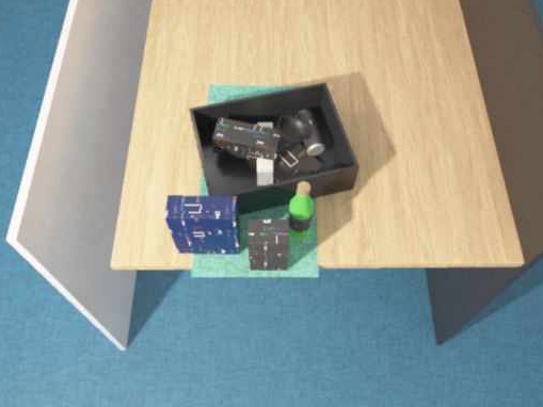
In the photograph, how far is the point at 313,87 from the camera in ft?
5.07

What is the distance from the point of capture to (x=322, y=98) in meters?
1.59

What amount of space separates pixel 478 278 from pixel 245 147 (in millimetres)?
883

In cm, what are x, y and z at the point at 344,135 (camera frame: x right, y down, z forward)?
(19.8, -18.6, 146.3)

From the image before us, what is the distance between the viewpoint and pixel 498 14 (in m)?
1.55

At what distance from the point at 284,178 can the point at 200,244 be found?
1.020 feet

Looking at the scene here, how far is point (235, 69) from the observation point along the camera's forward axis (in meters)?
1.73

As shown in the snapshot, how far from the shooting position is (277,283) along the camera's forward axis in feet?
7.62

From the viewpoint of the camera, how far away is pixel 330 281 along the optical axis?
2326 mm

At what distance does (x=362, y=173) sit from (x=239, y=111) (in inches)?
15.64

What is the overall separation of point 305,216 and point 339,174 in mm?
170

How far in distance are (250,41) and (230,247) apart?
76.6cm

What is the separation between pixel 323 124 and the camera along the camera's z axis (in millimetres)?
1624

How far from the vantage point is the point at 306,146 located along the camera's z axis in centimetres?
153.0

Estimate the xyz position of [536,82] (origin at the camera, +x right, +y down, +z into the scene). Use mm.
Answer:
(677, -309, 1337)

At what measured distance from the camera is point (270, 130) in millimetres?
1507

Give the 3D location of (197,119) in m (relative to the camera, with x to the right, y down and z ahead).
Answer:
(-0.210, -0.239, 1.544)

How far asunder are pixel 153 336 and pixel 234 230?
43.52 inches
